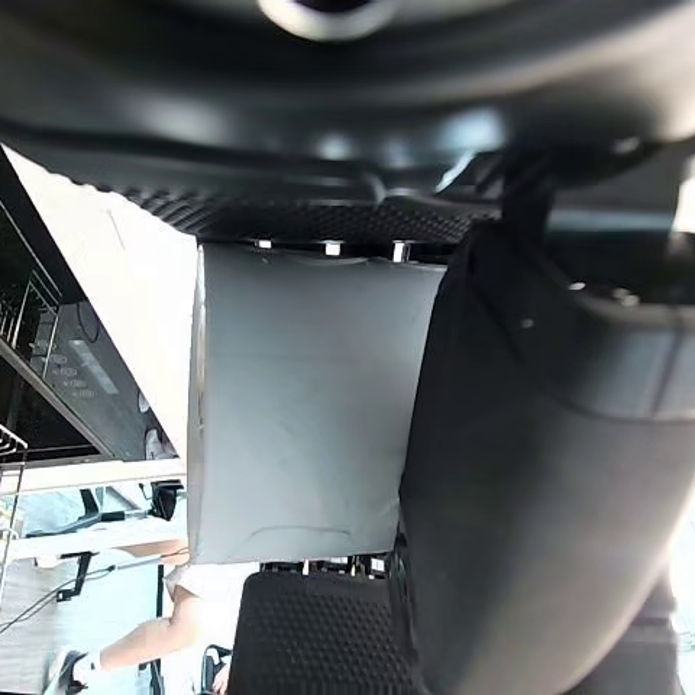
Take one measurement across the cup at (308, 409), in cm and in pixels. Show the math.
Real span ≈ 6.0 cm
Edge pixels: (297, 561), (320, 253)
Apparent span = √((320 − 297)² + (561 − 253)²) = 309 px
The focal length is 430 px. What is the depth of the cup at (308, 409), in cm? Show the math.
Depth = focal length × real span / apparent span = 430 × 6.0 / 309 = 8.3 cm
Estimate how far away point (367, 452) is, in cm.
8.2
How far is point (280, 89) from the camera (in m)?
0.041
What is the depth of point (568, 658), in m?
0.060
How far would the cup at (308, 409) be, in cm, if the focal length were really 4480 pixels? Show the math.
Depth = focal length × real span / apparent span = 4480 × 6.0 / 309 = 87.0 cm
